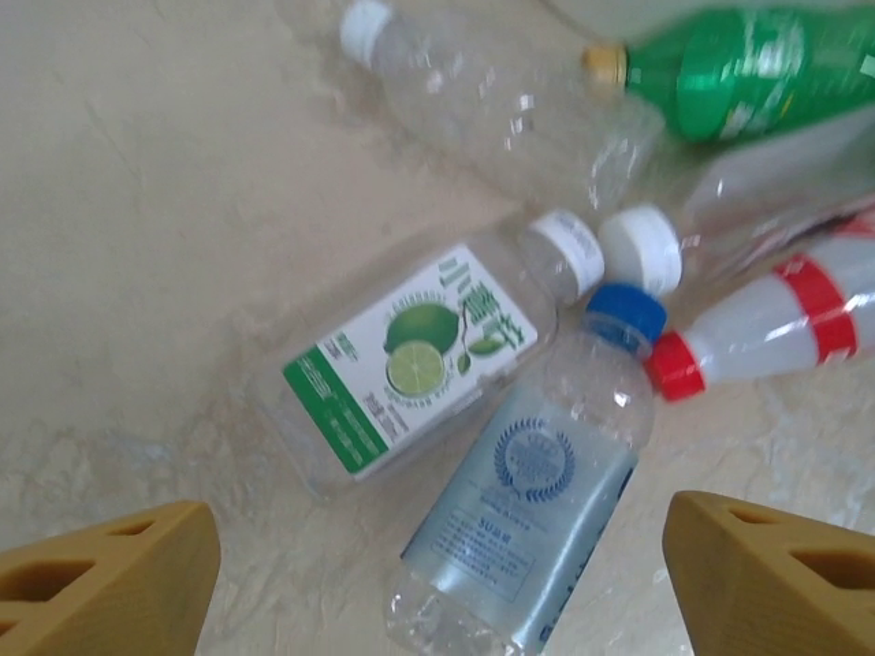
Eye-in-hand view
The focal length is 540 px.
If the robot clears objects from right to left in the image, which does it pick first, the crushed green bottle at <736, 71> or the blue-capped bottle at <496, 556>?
the crushed green bottle
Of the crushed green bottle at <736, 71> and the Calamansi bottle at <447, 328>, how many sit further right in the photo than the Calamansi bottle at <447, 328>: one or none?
one
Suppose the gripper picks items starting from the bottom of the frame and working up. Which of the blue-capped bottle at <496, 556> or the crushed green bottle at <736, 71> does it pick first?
the blue-capped bottle
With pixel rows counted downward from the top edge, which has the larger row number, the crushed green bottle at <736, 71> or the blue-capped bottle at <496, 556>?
the blue-capped bottle
